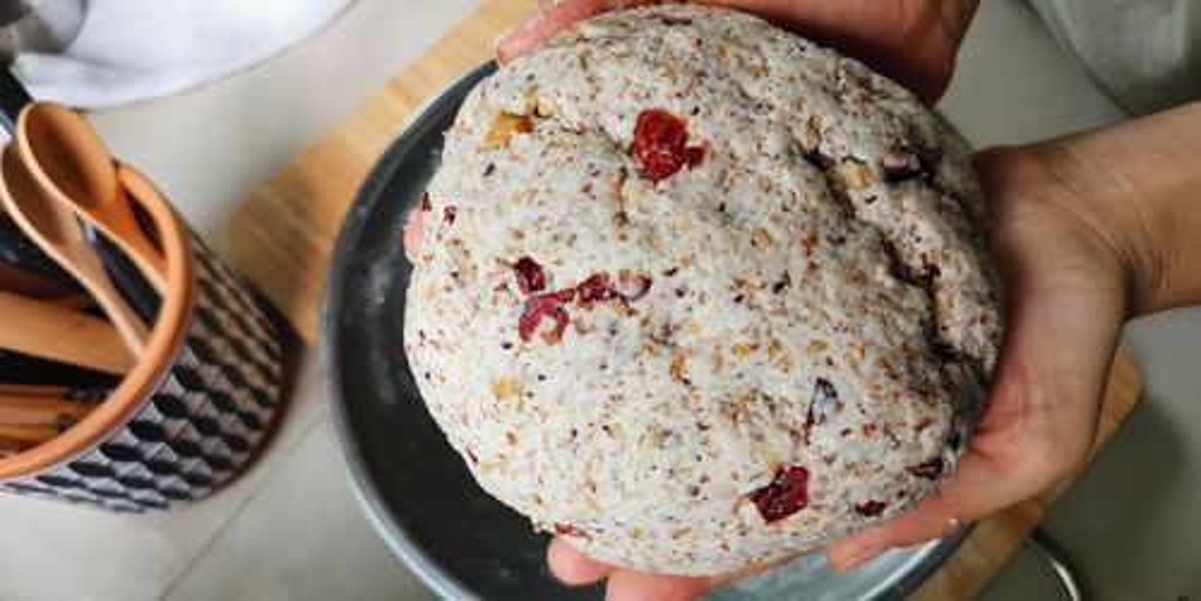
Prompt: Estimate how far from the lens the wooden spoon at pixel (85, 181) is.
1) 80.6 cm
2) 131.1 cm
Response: 1

